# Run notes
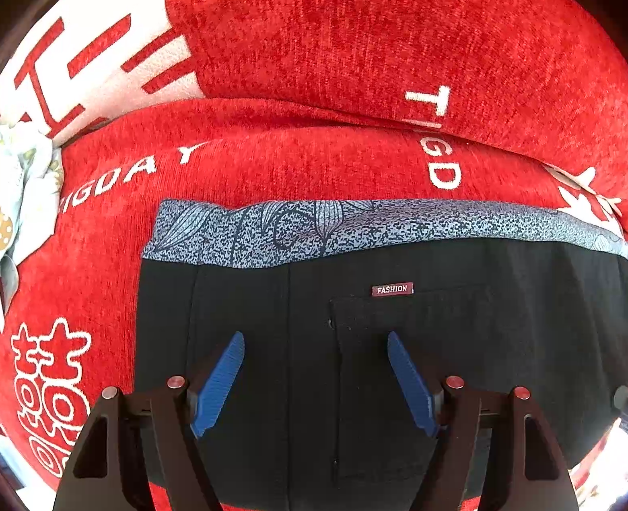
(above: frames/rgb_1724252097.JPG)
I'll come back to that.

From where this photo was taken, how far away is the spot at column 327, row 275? 135mm
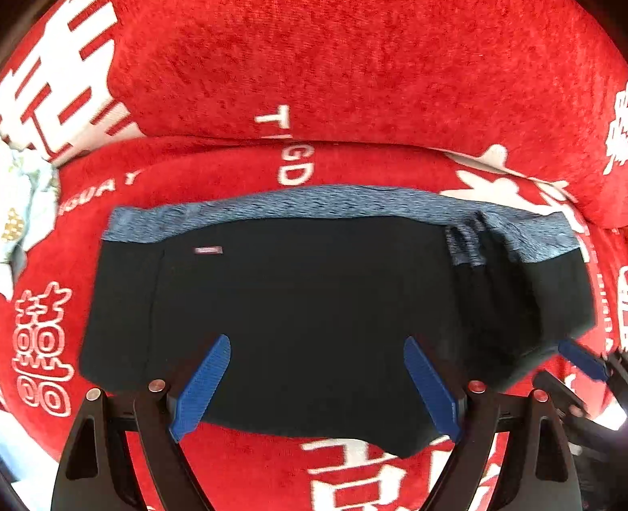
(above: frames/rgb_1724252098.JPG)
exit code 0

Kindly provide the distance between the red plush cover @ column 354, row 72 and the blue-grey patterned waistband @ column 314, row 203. 154mm
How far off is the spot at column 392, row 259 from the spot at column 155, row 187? 307mm
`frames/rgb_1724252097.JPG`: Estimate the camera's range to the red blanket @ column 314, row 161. 161mm
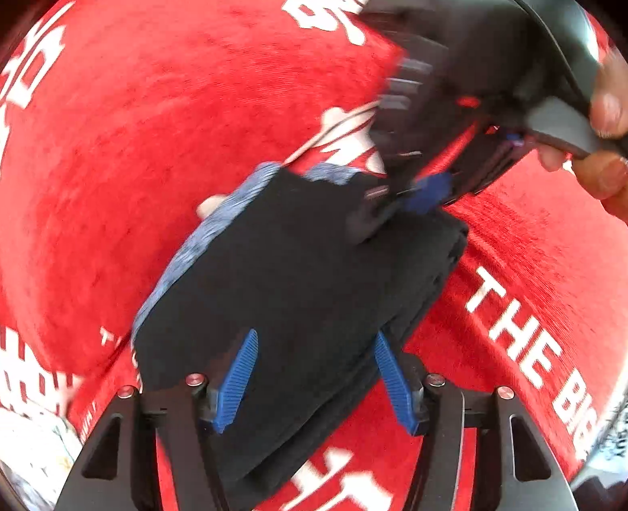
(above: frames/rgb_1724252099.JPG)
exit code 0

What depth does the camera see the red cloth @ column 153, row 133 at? 191mm
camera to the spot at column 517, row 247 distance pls 169mm
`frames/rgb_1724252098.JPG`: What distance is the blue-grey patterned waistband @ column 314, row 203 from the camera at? 235mm
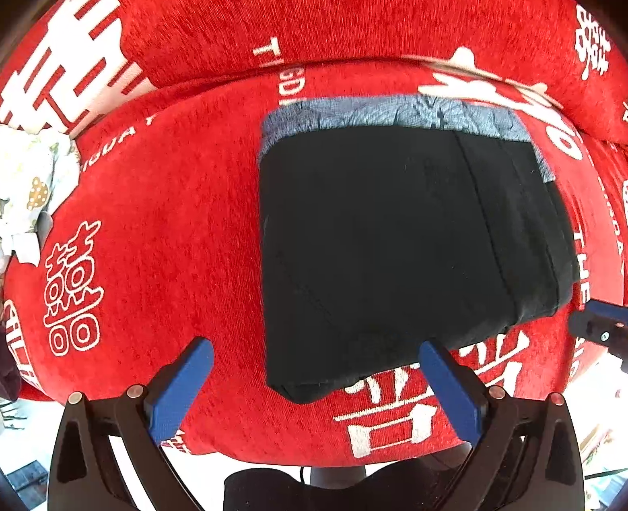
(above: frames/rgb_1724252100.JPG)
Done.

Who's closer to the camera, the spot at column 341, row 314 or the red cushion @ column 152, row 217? the spot at column 341, row 314
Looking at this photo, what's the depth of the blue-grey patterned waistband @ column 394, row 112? 150mm
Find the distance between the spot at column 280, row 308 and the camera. 144mm
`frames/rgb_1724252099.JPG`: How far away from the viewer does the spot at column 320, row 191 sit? 201mm
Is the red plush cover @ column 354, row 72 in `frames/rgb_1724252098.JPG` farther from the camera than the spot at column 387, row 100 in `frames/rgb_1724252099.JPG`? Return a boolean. true
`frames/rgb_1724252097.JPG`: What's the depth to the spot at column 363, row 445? 99mm
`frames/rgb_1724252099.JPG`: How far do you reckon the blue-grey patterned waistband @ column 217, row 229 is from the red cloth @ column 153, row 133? 130mm
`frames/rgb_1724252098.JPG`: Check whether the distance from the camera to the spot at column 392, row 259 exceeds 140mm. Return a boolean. true
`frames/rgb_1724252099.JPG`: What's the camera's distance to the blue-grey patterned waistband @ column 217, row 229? 212mm
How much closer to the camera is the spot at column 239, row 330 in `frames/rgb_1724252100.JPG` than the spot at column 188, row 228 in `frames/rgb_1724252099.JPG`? 65mm
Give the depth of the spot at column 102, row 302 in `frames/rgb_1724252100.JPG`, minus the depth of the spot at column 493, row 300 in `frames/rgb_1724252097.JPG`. 97mm
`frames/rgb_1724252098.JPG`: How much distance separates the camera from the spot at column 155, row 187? 276mm
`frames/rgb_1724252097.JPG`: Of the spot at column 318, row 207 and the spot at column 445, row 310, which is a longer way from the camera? the spot at column 318, row 207
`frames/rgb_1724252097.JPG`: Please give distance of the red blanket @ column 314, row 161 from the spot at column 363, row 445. 176mm
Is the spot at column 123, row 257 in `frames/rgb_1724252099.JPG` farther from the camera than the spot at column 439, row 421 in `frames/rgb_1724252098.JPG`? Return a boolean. true
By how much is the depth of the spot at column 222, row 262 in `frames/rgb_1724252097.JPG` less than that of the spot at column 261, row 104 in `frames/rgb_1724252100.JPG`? 113mm
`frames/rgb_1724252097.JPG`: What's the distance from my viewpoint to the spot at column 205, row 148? 172mm
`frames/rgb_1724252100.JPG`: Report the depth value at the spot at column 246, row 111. 256mm
